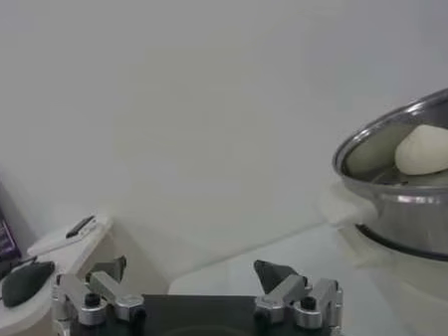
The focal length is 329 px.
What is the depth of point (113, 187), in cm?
75.6
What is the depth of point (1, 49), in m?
0.701
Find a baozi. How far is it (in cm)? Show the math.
Pixel: (428, 150)
Endpoints: (424, 124), (432, 173)
Apparent size = √((432 − 424)² + (173 − 124)²) = 50 px
True size ≈ 6.4 cm
Distance from the camera = focal length × true size ÷ apparent size = 329 × 6.4 ÷ 50 = 42.1 cm
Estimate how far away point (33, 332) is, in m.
0.892
